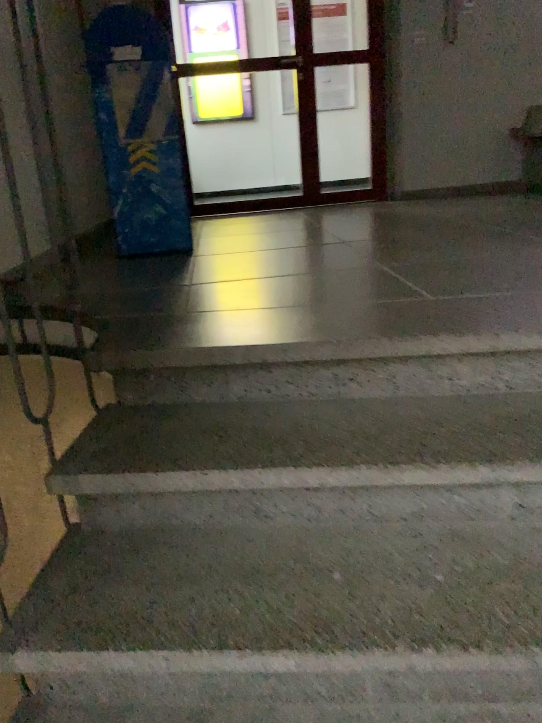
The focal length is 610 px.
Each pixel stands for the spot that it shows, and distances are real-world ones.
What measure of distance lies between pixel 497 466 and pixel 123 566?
0.77m

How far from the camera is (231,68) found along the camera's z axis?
4.49 metres

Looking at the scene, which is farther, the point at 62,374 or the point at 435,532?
the point at 62,374

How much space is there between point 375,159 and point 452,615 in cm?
416

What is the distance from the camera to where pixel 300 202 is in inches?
187

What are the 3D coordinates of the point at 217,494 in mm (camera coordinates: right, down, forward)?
(-117, 292, 1338)

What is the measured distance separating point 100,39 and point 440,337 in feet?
7.11

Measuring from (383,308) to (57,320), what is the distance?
110 cm

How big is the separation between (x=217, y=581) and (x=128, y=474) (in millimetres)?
287

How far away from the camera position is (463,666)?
98 cm

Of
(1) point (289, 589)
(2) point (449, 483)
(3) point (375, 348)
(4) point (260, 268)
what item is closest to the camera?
(1) point (289, 589)

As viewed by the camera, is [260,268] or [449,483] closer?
[449,483]

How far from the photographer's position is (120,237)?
2.89 meters

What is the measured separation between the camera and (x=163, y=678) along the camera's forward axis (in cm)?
109

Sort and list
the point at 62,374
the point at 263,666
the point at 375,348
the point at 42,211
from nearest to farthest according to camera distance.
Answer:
the point at 263,666 < the point at 375,348 < the point at 42,211 < the point at 62,374

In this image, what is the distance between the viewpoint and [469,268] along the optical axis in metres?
2.11

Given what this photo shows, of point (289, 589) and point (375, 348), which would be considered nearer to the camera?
point (289, 589)

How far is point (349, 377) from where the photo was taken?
59.7 inches

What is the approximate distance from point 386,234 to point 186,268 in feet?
3.51

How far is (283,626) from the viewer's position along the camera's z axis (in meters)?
1.05

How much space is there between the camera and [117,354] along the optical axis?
5.10 feet

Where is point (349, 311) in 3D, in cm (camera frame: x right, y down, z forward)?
(22, -14, 169)

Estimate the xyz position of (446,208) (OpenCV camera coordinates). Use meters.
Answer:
(1.09, -0.95, 3.77)
